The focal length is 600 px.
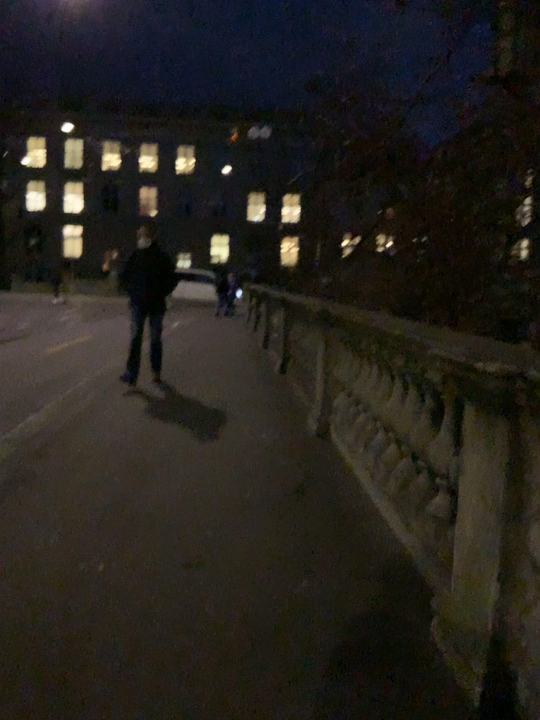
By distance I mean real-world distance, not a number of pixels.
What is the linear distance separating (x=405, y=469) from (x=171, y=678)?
1.54 m

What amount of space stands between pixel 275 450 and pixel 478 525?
9.19 feet

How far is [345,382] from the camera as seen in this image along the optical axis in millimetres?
4273

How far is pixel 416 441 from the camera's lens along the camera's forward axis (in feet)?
9.66

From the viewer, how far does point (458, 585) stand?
203 centimetres

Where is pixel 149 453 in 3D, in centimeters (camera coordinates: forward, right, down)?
(453, -90, 76)

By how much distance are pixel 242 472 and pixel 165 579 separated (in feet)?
4.81

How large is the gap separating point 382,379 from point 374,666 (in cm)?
177

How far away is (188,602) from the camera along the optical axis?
247cm

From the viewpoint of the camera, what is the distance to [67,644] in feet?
7.17

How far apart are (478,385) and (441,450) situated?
2.76 feet

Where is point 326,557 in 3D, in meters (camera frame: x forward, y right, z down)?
(2.85, 0.27, 0.97)

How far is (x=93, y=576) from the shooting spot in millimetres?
2680

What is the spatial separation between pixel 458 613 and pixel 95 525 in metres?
1.98

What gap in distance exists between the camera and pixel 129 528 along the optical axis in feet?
10.5

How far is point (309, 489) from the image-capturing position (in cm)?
373

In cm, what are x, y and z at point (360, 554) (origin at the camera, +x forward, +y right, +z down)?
(289, 44, 97)

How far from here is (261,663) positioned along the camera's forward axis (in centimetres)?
207
